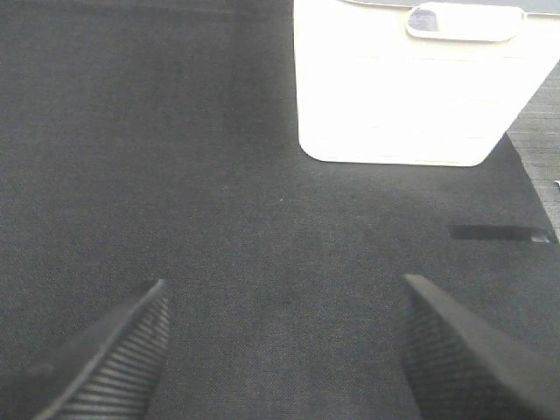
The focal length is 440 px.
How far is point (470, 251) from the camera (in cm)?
42.2
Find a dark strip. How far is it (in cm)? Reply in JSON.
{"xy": [498, 234], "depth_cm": 43.6}
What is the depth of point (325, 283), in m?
0.391
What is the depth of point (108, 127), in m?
0.498
